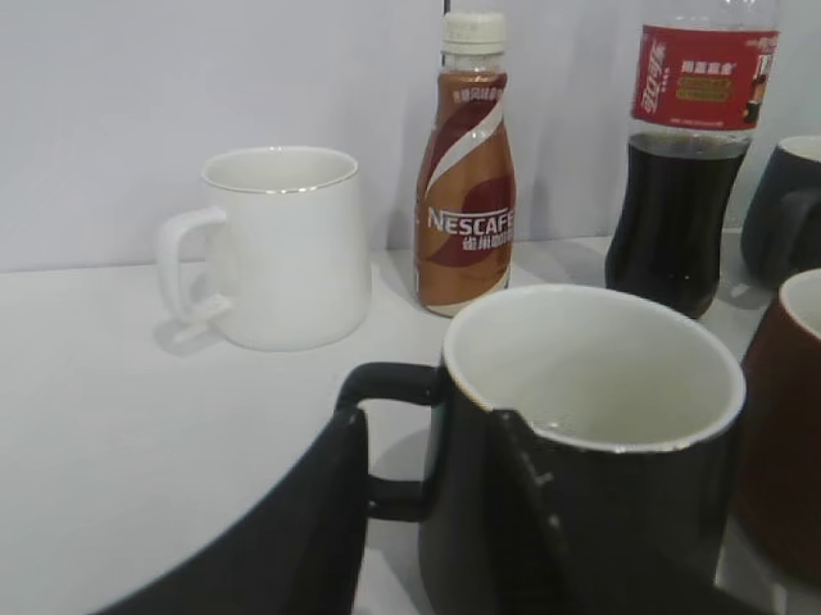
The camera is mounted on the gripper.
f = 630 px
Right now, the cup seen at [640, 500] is 0.056 meters from the gripper tips.
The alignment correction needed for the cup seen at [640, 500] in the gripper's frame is 0.049 meters right and 0.023 meters down.
